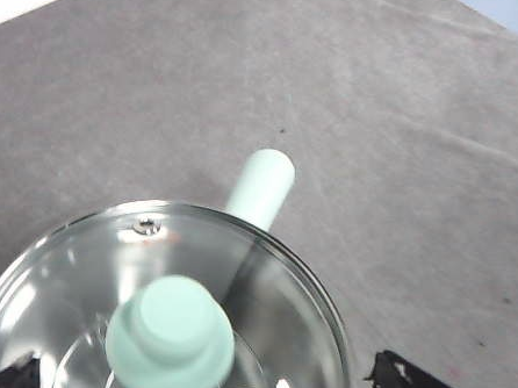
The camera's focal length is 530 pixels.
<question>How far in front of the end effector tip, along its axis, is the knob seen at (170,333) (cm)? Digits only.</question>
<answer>5.7</answer>
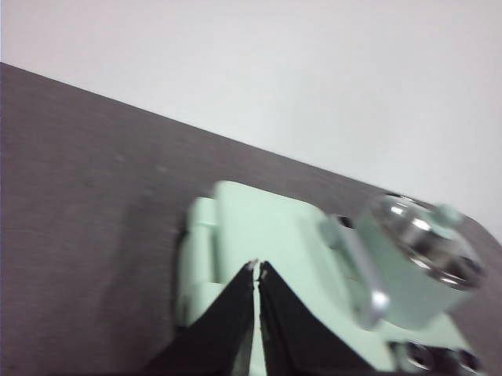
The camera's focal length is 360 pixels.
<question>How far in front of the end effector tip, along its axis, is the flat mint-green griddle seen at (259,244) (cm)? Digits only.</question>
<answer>22.6</answer>
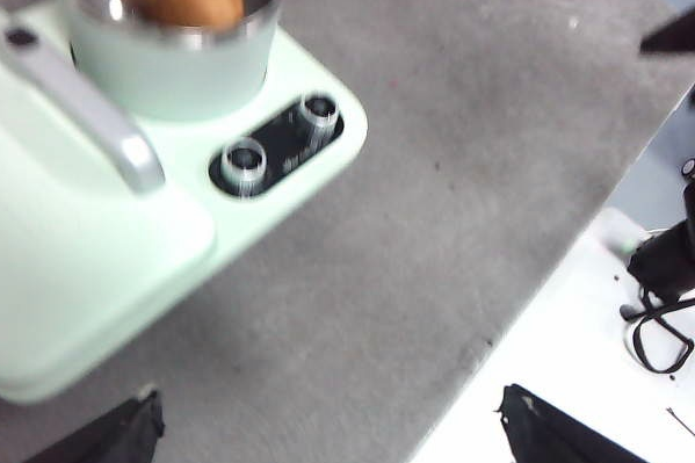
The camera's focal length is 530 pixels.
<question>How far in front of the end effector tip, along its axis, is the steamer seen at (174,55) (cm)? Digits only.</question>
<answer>26.5</answer>
